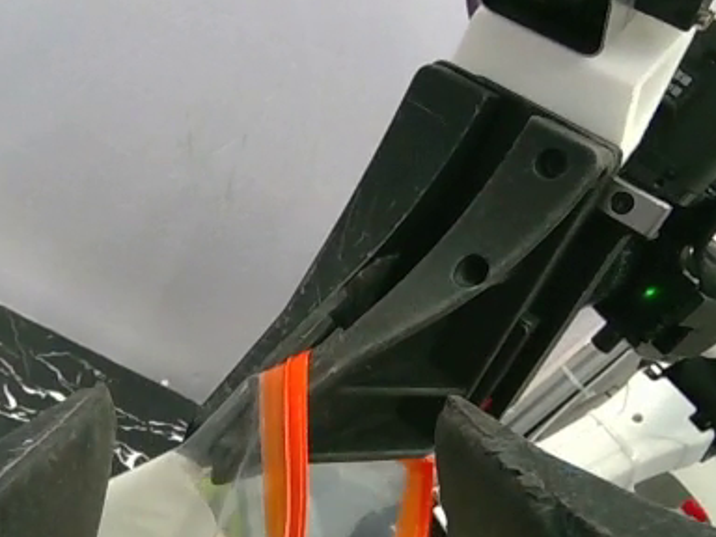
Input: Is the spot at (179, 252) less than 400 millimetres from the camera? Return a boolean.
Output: False
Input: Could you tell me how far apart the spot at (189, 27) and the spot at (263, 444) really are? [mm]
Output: Approx. 472 millimetres.
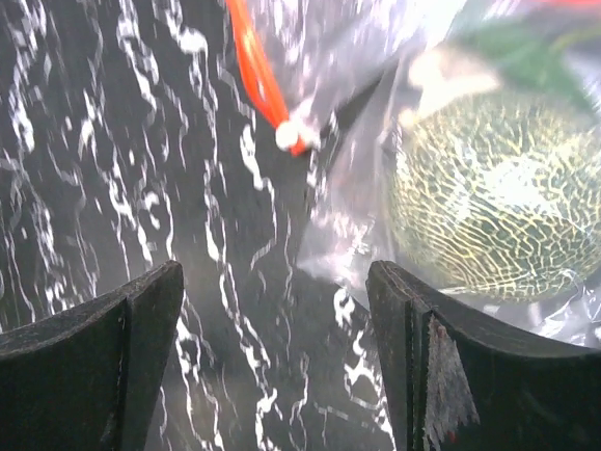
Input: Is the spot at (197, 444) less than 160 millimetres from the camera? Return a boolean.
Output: False
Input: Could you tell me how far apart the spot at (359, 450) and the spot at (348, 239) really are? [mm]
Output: Approx. 161 millimetres.
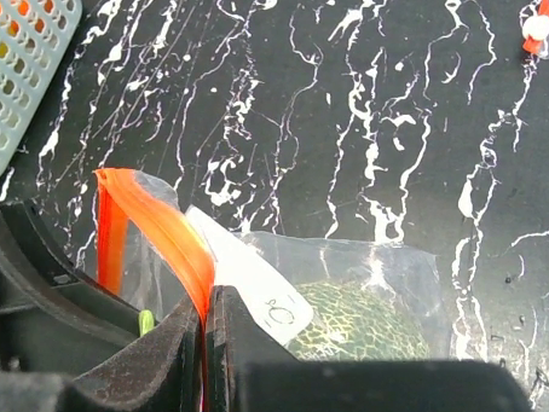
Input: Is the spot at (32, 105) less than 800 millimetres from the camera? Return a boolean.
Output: True
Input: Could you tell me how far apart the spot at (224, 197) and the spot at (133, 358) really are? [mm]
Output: Approx. 301 millimetres.
